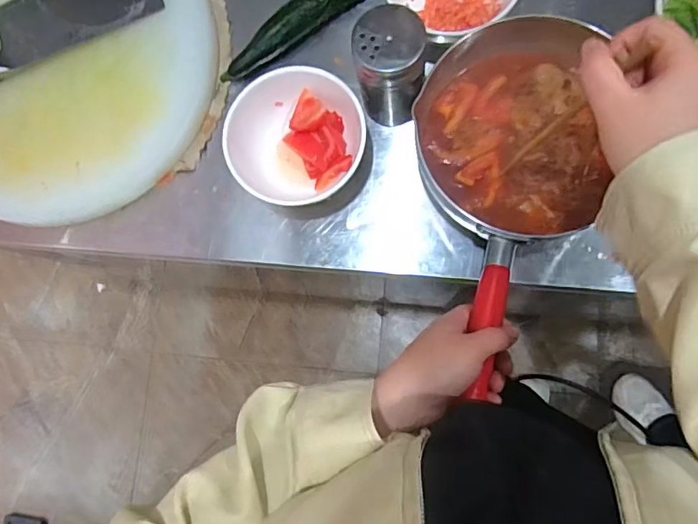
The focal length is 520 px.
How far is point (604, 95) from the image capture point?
30.1 centimetres

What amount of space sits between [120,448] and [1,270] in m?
0.613

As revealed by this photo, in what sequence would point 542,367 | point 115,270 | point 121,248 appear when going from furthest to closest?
point 115,270 → point 542,367 → point 121,248

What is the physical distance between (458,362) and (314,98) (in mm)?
298

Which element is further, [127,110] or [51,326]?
[51,326]

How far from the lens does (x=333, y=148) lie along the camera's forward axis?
513mm

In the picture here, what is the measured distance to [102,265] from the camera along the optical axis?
4.680 feet

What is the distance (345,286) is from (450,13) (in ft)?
2.952

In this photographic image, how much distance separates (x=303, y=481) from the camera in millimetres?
309

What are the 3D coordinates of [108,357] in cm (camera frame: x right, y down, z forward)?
(-65.4, 26.1, 140.7)

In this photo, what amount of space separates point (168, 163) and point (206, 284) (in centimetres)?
85.3

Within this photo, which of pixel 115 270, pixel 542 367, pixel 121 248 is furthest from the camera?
pixel 115 270

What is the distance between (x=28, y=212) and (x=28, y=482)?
1201 millimetres

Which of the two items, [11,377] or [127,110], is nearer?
[127,110]

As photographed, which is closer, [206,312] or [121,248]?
[121,248]

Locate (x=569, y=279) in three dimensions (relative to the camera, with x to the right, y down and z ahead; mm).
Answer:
(218, 17, 511)

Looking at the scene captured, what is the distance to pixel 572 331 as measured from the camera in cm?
124.4

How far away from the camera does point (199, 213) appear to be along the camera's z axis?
0.565 metres

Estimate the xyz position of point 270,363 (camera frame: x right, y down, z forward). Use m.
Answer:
(-0.206, 0.267, 1.360)

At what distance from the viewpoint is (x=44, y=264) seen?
1.460 meters

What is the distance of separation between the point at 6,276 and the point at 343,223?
1336mm

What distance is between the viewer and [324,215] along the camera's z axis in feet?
1.809

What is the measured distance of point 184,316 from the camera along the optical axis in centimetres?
140.0
